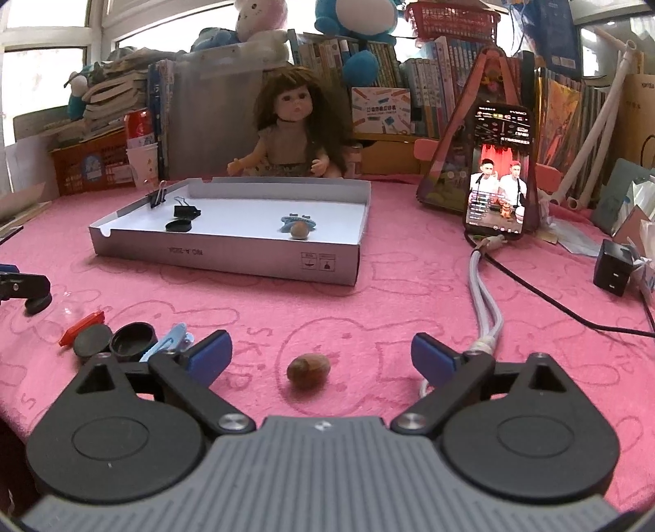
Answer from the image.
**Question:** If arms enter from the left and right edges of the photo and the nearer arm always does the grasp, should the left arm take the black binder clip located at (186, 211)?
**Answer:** yes

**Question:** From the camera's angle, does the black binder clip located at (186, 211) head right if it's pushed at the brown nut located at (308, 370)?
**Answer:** yes

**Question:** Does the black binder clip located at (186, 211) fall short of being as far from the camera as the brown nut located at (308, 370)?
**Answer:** no

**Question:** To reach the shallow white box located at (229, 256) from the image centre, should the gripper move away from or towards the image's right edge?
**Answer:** away from

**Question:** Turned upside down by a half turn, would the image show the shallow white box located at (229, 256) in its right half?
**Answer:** yes

